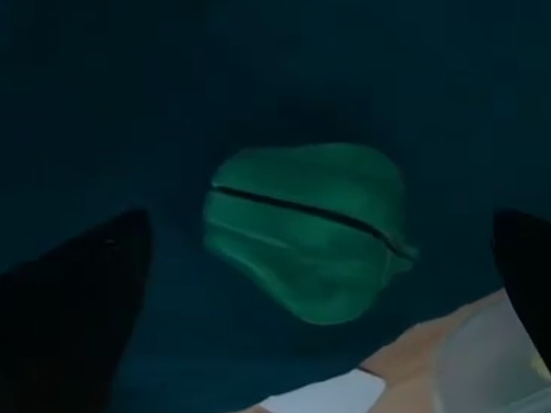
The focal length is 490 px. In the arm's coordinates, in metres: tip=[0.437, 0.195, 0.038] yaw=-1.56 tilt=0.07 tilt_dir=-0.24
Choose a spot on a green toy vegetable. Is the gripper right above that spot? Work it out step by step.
Green toy vegetable: at (307, 235)
Where the gripper would land: (322, 225)
Gap right in the picture ≈ -0.003 m
Gap up in the picture ≈ -0.003 m
Picture right, in the arm's axes = (cos(yaw), sin(yaw)) = (cos(-1.56), sin(-1.56)) = (0.011, -1.000)
Picture up, in the arm's axes = (-sin(yaw), cos(yaw)) = (1.000, 0.011)
Move = gap right · picture right + gap up · picture up = -0.003 · (0.011, -1.000) + (-0.003) · (1.000, 0.011) = (-0.003, 0.003) m
Target = tip + move = (0.437, 0.195) + (-0.003, 0.003) = (0.434, 0.198) m
Length of the move = √((-0.003)² + 0.003²) = 0.004 m
Lined up (within 0.02 m)? 0.004 < 0.02, so yes
